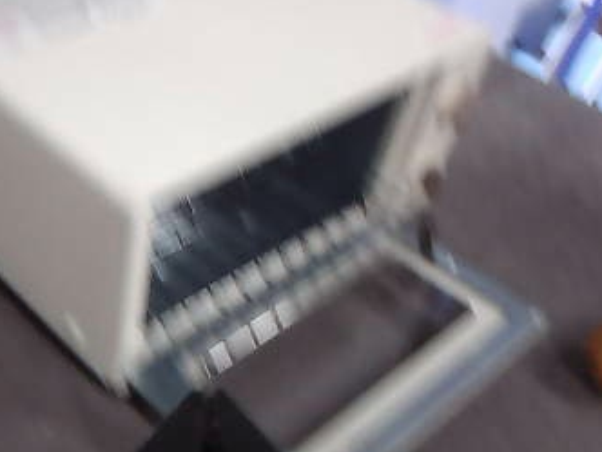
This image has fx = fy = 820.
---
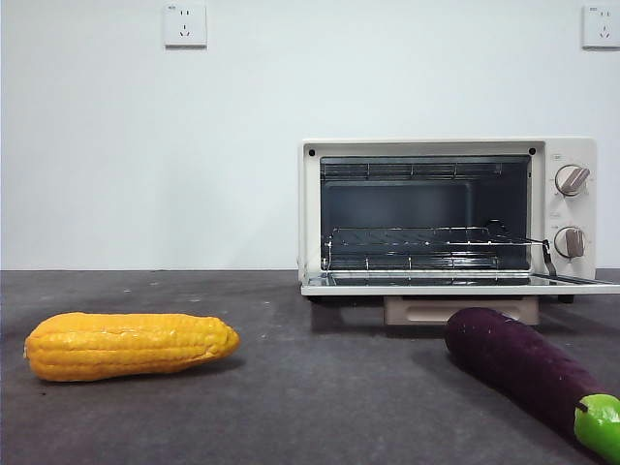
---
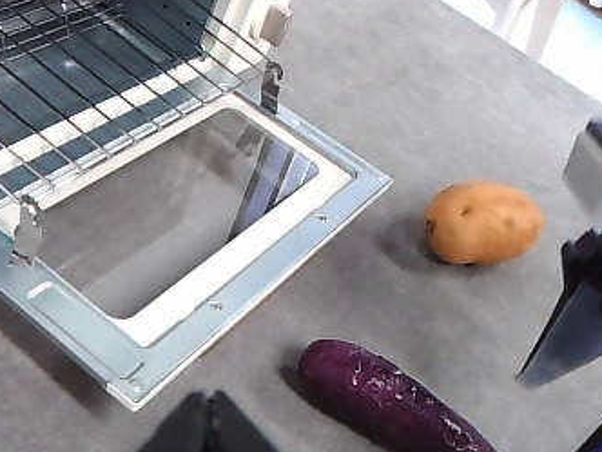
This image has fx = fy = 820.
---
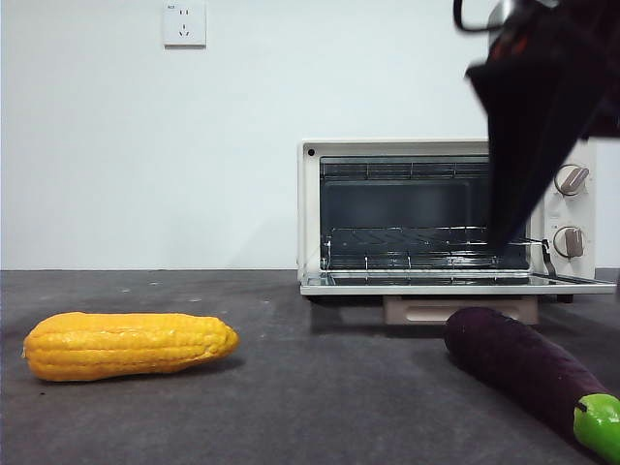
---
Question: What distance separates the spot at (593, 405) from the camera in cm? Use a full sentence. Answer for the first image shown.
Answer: The spot at (593, 405) appears at a camera distance of 66.7 cm.

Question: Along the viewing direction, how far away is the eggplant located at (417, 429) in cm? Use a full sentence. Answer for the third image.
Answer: From where the picture was taken, the eggplant located at (417, 429) is about 47.7 cm away.

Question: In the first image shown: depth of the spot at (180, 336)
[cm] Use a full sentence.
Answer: Looking through the camera, the spot at (180, 336) is about 57.9 cm away.

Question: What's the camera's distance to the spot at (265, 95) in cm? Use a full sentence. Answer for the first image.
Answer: From where the picture was taken, the spot at (265, 95) is about 53.0 cm away.

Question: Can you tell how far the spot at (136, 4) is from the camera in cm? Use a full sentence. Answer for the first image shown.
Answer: In camera coordinates, the spot at (136, 4) has a depth of 58.8 cm.

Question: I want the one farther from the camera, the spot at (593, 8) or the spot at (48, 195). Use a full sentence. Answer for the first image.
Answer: Comparing how far the spot at (593, 8) and the spot at (48, 195) are from the camera, the farther is the spot at (593, 8).

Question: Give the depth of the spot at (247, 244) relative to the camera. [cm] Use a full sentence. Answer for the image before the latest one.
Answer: The image puts the spot at (247, 244) at a depth of 50.7 cm.

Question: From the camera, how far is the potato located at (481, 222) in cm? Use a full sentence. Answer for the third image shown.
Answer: Relative to the camera, the potato located at (481, 222) sits at a depth of 61.3 cm.

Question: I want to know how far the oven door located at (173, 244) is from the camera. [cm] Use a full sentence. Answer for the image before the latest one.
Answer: The oven door located at (173, 244) is at a depth of 54.8 cm.

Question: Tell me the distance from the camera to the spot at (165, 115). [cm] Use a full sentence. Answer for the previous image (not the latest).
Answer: The spot at (165, 115) sits 57.6 cm from the camera.

